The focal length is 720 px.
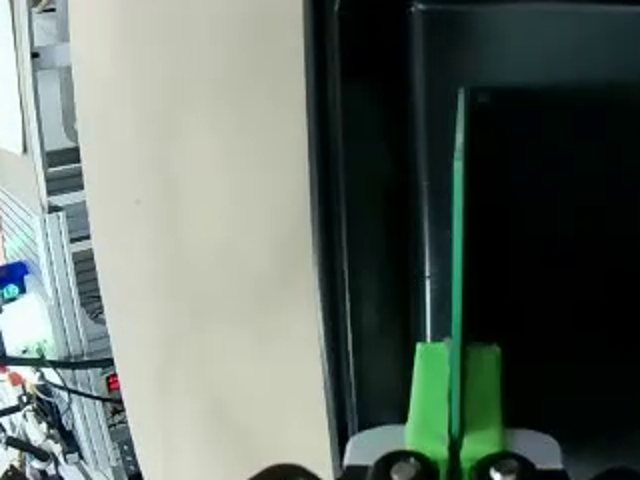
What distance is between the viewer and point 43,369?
148.1 cm

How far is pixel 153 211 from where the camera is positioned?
0.40 m

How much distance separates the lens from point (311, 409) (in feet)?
0.97

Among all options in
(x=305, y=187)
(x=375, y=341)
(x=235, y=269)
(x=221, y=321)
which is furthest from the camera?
(x=221, y=321)

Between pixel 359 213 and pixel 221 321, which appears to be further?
pixel 221 321

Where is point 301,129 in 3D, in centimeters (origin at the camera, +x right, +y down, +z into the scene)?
(-0.7, -3.9, 25.4)

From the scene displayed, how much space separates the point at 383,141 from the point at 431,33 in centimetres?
3.3

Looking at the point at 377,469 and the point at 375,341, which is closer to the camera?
the point at 377,469

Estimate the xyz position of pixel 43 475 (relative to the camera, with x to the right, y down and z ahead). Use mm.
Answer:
(-691, 571, 1611)

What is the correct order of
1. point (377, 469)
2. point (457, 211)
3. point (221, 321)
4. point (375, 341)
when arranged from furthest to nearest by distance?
point (221, 321), point (375, 341), point (457, 211), point (377, 469)

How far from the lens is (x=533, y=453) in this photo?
0.12m

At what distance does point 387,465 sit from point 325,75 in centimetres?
11.0

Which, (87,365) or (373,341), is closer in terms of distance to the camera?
(373,341)

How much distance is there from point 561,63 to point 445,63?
0.04 meters

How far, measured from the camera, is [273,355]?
0.31m

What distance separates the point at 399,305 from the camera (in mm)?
213

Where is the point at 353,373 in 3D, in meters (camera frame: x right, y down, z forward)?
(0.009, 0.040, 0.212)

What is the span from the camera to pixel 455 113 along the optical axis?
18.7 centimetres

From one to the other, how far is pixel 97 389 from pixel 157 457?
1.08m

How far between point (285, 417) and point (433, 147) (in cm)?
16.8

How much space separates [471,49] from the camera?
178mm

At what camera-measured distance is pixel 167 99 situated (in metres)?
0.35
